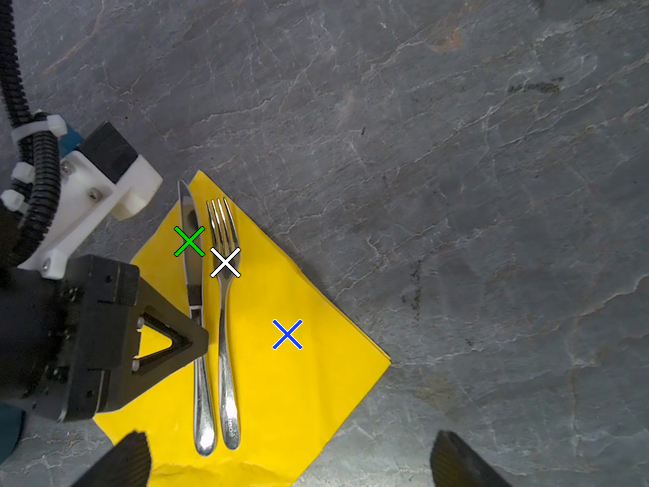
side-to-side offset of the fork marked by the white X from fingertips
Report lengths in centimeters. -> 4.6 left
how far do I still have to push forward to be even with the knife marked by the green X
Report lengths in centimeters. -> 18.1
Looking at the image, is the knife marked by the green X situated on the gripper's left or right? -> left
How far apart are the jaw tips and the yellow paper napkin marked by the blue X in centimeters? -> 13.2
